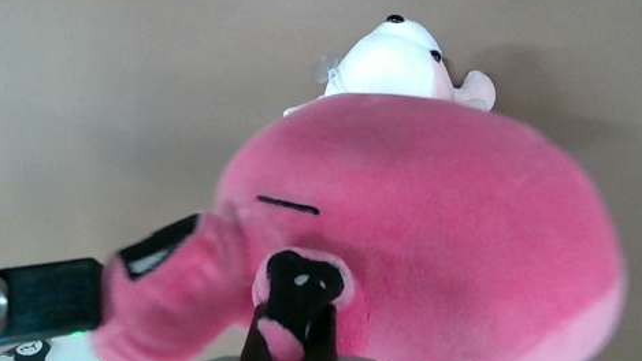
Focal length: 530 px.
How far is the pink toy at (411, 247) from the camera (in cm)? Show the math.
Physical size ≈ 16.6 cm
Endpoints: (166, 229), (622, 264)
Size in pixels = √((622 - 166)² + (264 - 229)²) = 457 px
Depth = focal length · physical size / size in pixels = 530 · 16.6 / 457 = 19.3 cm
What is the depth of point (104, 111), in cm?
85.5
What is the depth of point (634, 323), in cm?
47.8
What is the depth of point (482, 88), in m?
0.498
